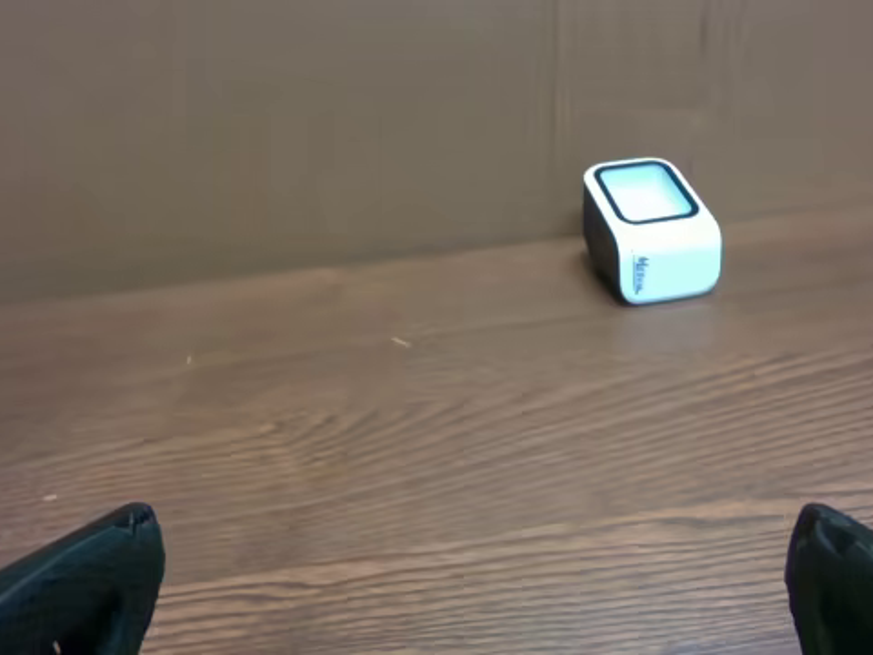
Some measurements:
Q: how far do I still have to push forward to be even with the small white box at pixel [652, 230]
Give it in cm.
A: 39.6 cm
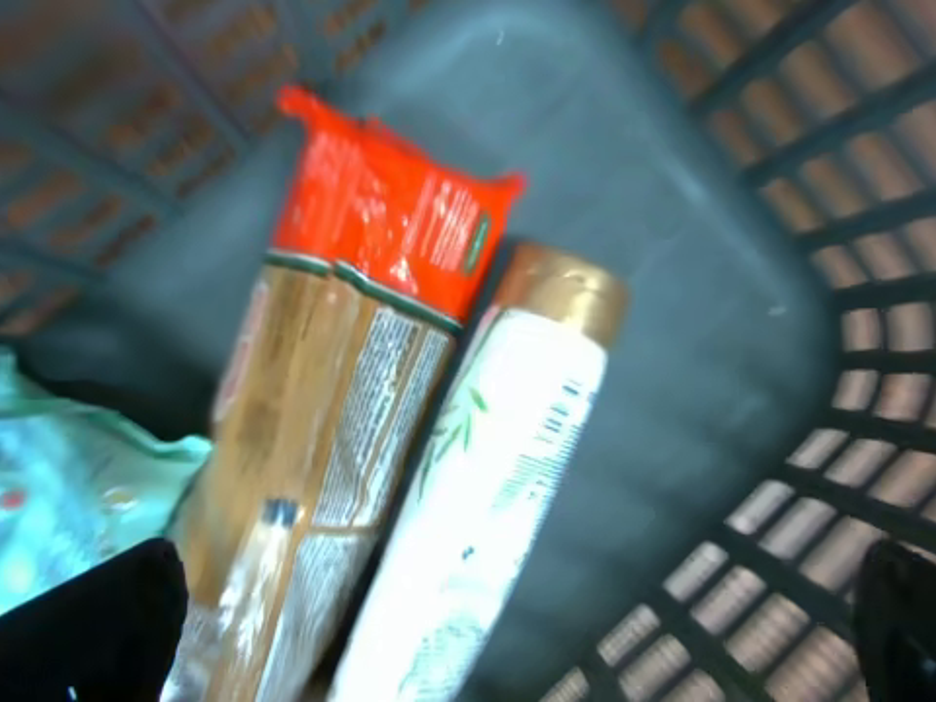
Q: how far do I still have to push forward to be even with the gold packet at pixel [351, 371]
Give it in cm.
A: 11.4 cm
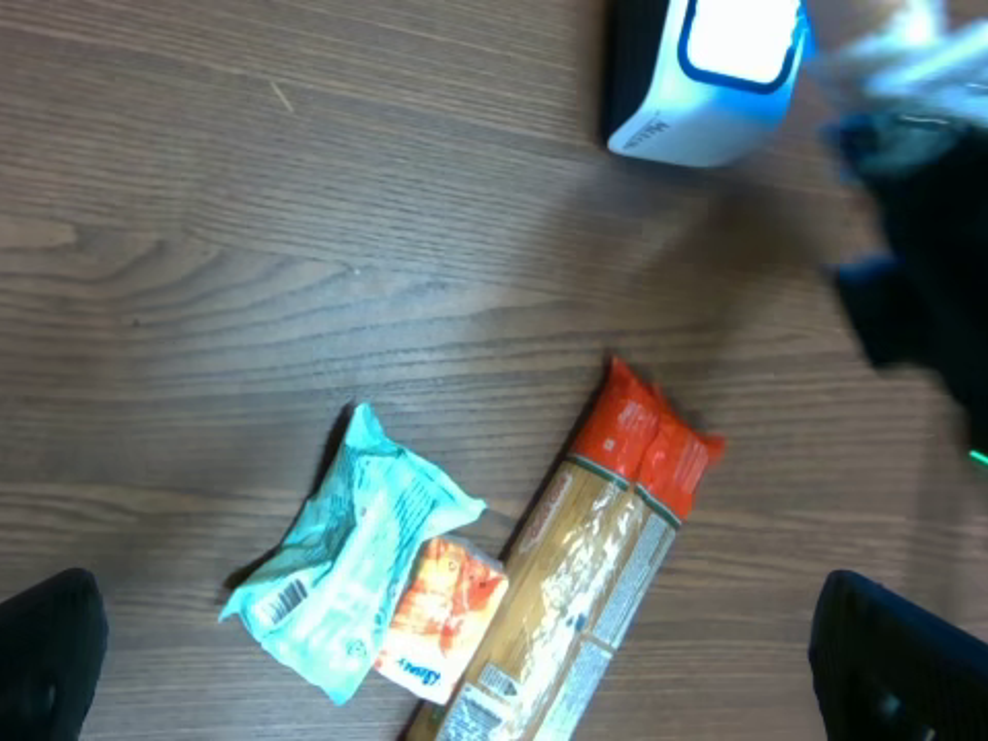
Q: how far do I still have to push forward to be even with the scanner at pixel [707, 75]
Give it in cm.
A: 31.2 cm
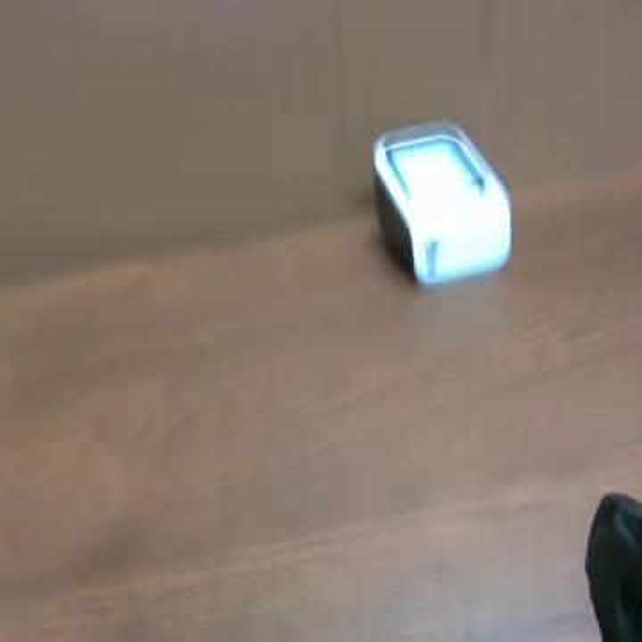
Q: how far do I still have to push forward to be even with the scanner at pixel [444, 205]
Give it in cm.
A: 41.4 cm
